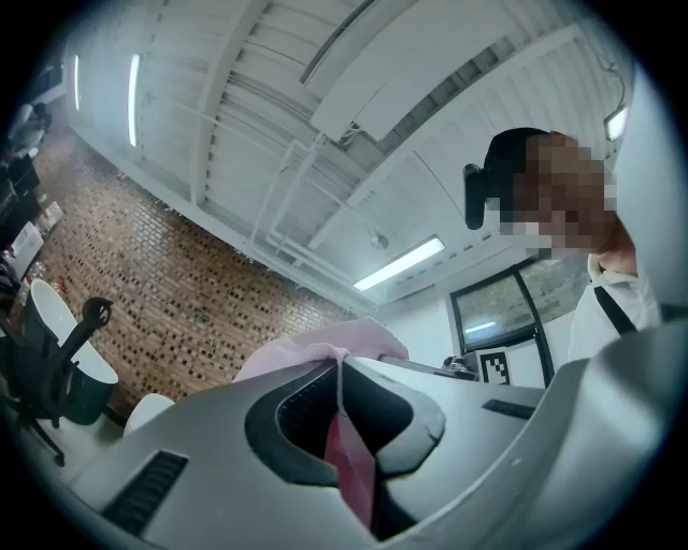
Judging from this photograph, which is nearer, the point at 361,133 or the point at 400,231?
the point at 361,133

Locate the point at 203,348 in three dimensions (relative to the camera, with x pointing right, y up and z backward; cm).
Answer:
(-143.7, -76.7, -127.9)

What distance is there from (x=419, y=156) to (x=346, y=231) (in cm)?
116.4

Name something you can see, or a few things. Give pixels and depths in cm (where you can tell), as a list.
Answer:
- strip light (398, 264): 166.9 cm
- person (613, 301)
- pink cloth (314, 346)
- brick wall (161, 289)

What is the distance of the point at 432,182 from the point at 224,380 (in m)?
2.897

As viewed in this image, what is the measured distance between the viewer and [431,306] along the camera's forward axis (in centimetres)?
212.2

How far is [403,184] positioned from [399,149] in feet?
1.465

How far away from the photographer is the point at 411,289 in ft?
7.929

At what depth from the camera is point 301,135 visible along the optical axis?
4.024 ft

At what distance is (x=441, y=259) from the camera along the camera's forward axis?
2.081 meters

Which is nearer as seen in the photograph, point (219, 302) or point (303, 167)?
point (303, 167)

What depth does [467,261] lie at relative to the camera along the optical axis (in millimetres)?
1812

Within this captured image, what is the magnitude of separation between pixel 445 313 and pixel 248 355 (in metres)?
2.440

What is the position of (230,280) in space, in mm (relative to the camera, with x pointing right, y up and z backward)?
(-1375, -81, -1749)

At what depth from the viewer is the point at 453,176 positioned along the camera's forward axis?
1257mm

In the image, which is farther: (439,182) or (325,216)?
(325,216)

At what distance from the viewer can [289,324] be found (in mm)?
1992

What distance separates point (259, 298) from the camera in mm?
1892
